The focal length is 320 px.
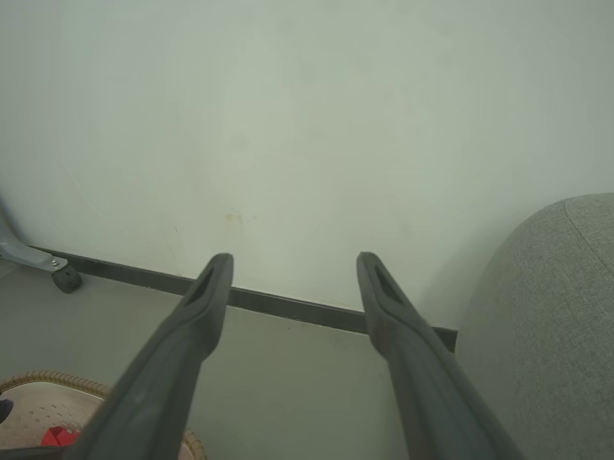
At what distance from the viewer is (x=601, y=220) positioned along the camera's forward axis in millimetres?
239

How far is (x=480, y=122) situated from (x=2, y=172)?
36.18 inches

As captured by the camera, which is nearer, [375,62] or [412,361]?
[412,361]

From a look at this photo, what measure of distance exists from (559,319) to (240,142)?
41.4 cm

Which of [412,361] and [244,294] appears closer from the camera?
[412,361]

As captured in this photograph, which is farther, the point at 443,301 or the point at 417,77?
the point at 443,301

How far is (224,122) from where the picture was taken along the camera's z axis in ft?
1.487

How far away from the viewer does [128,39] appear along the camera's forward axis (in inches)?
17.27

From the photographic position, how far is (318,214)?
476mm

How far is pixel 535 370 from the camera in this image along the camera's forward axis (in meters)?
0.210

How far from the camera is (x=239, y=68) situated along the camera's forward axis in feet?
1.342

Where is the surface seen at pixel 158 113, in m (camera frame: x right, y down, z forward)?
(-0.222, -0.174, 0.480)

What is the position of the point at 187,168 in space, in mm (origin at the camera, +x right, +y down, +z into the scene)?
(-192, -99, 513)

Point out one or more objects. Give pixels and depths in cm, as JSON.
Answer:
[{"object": "large grey upholstered seat", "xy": [601, 319], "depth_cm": 17.6}]

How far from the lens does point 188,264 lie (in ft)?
2.055

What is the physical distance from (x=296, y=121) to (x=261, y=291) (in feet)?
1.056

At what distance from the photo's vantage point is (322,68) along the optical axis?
37.7 cm

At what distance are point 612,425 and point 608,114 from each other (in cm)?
30.6
